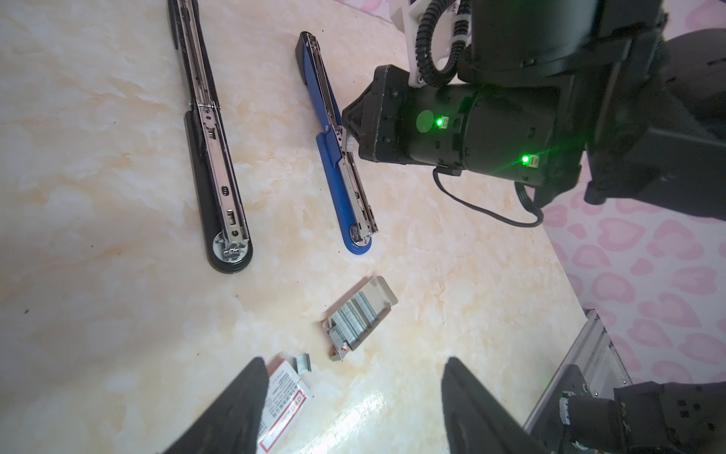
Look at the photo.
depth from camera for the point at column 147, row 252 20.0 cm
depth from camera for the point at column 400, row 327 30.0 cm
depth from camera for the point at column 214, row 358 20.0 cm
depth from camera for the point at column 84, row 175 19.5 cm
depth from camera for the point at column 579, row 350 50.2 cm
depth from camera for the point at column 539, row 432 35.6 cm
